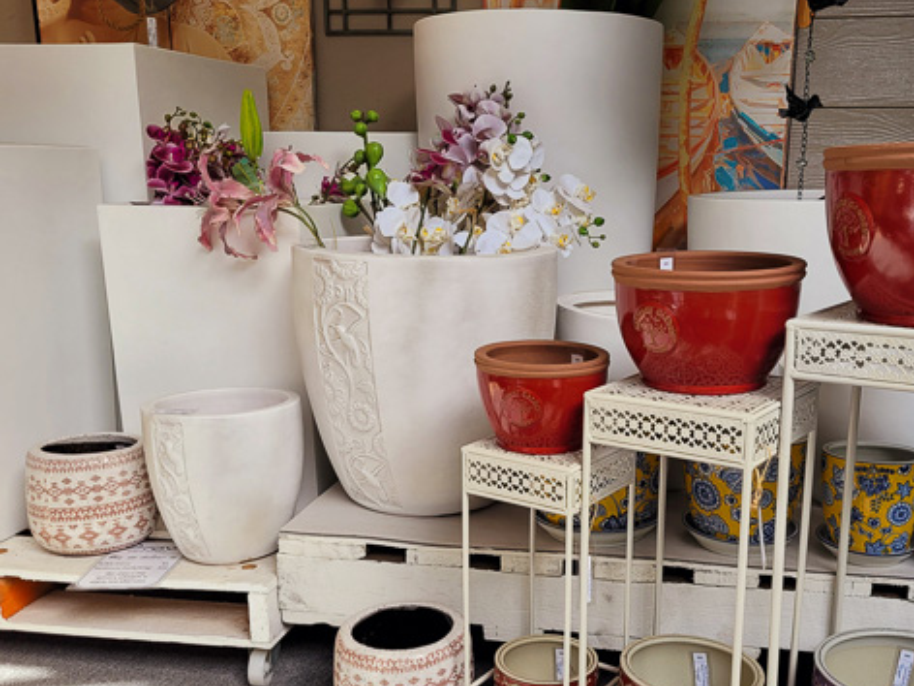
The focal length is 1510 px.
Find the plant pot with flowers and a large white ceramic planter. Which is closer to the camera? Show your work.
Plant pot with flowers: at (430, 299), depth ≈ 265.0 cm
Large white ceramic planter: at (200, 314), depth ≈ 296.7 cm
Depths: 265.0 < 296.7
Closer: plant pot with flowers
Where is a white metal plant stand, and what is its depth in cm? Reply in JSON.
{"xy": [719, 446], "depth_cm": 223.4}
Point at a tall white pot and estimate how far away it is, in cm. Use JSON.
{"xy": [564, 105], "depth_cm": 310.6}
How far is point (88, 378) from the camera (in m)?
3.151
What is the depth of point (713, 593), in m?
2.638
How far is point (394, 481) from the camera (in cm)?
281.2
